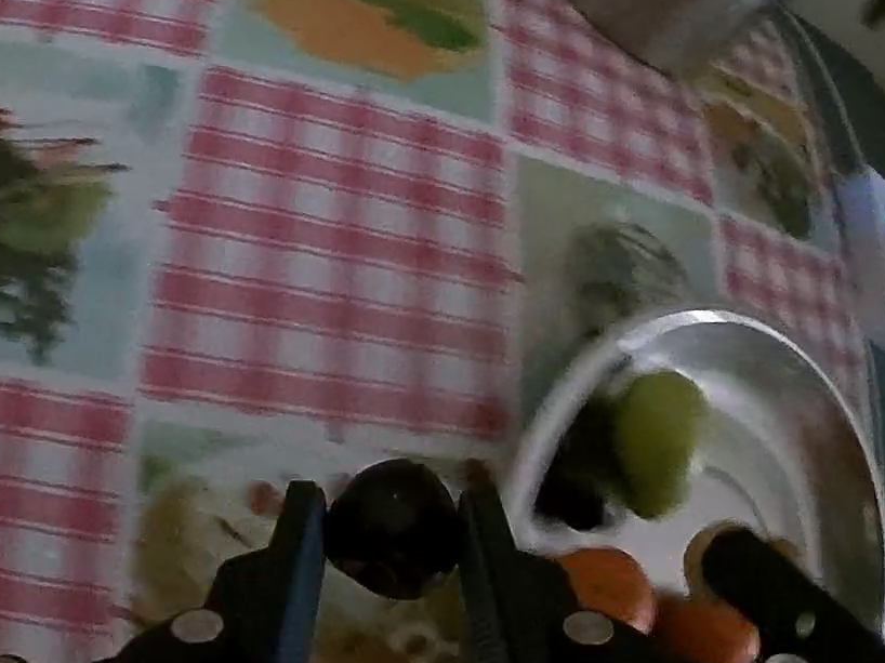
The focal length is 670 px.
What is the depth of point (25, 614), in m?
0.153
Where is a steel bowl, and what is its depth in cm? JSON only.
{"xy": [783, 454], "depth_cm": 26.5}
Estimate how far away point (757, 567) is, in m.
0.131
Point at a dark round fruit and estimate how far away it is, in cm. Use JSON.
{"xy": [393, 528], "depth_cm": 11.7}
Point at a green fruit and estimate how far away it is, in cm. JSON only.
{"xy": [663, 411], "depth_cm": 21.0}
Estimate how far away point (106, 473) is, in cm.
17.4
